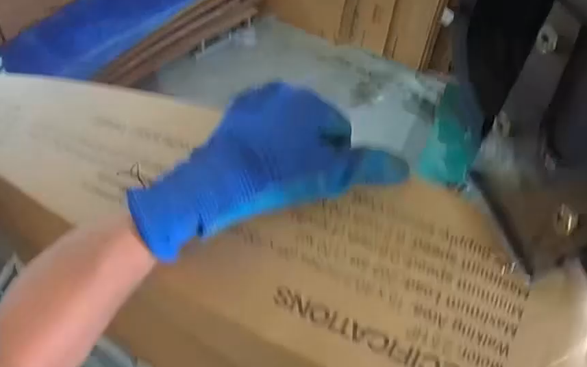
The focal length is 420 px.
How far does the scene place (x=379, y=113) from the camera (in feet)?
6.97

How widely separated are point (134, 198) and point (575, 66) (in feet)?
0.80

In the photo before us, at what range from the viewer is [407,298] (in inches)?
9.25

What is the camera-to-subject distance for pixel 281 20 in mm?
2360

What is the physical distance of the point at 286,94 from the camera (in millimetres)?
262

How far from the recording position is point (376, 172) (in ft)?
0.83

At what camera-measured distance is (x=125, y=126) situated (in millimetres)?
358

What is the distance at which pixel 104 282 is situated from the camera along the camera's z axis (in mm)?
246

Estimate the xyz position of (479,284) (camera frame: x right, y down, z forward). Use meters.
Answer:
(0.111, 0.057, 0.229)

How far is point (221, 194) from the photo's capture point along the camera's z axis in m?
0.25

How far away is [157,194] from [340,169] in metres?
0.11

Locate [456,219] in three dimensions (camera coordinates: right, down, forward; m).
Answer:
(0.102, 0.020, 0.251)

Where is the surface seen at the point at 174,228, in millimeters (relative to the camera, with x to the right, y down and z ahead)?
(-71, 25, 244)

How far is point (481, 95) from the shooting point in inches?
9.14
